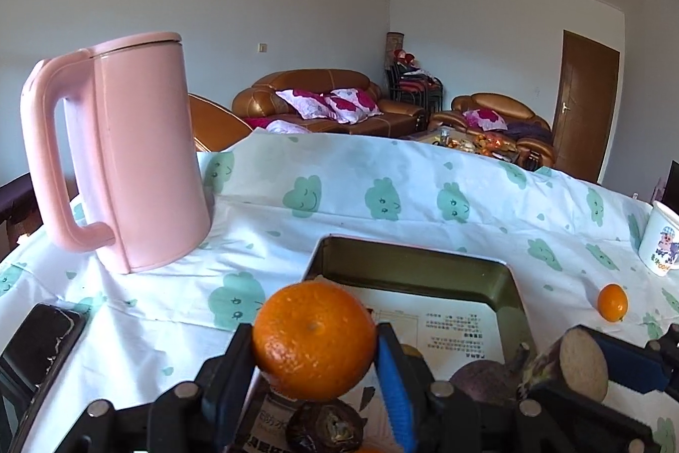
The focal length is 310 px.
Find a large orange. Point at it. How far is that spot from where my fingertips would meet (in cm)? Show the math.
Where the fingertips would meet: at (314, 333), depth ≈ 13.1 cm
Large orange: at (313, 332), depth ≈ 9.9 cm
Ahead = object depth - fingertip depth = 9.9 - 13.1 = -3.2 cm
Right of the fingertips ≈ 0.0 cm
Down from the fingertips ≈ -0.9 cm
Total distance = √(ahead² + right² + down²) = √((-3.2)² + 0.0² + (-0.9)²) = 3.3 cm
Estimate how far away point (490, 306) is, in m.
0.219
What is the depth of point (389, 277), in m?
0.240
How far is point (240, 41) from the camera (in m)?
2.167
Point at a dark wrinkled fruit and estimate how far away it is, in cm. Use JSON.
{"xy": [324, 432], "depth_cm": 12.6}
